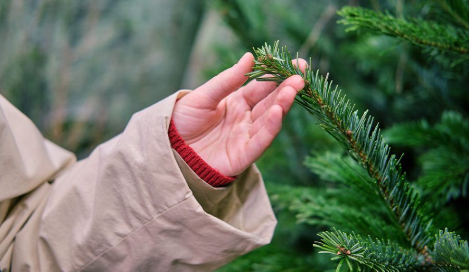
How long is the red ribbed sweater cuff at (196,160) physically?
0.087 metres
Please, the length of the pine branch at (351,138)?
0.247 metres
